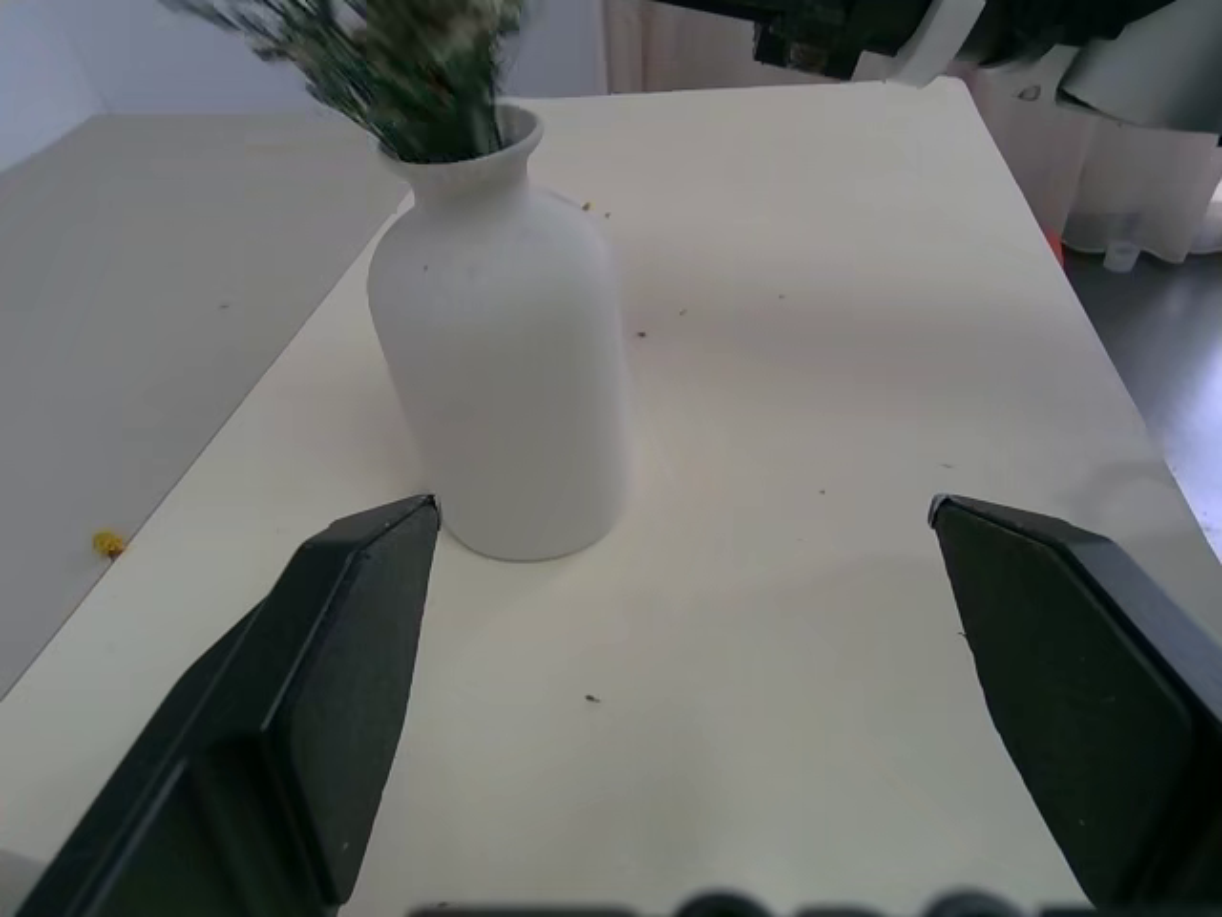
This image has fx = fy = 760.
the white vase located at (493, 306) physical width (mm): 72
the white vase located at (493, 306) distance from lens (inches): 8.1
